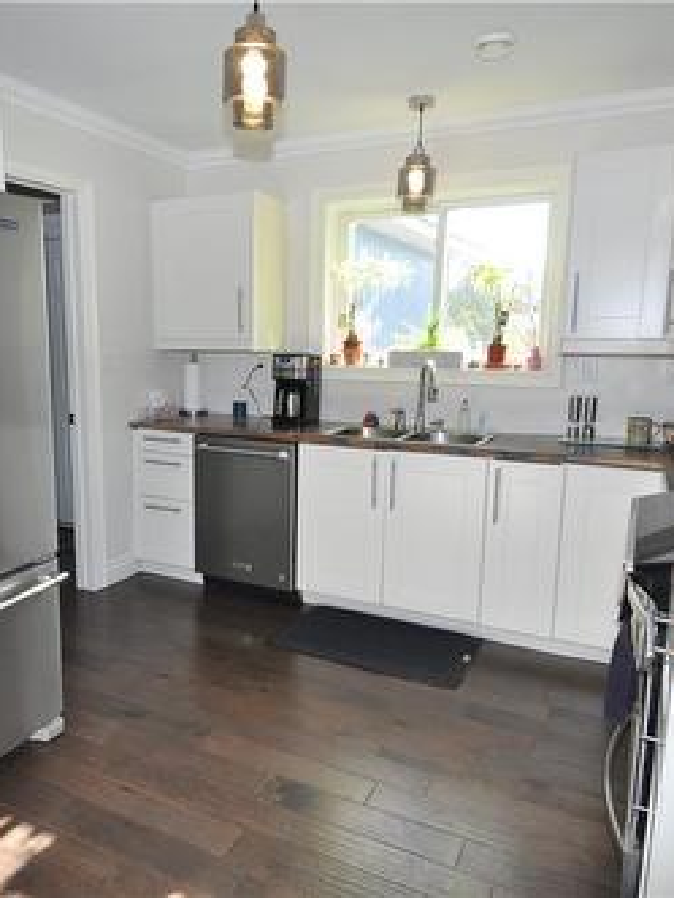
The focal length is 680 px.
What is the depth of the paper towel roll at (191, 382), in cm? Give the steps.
Opposite edges: (189, 357), (193, 416)
Real size ≈ 36.3 cm
Size in the image = √((193 - 189)² + (416 - 357)²) = 59 px
Depth = focal length × real size / size in the image = 680 × 36.3 / 59 = 418.4 cm
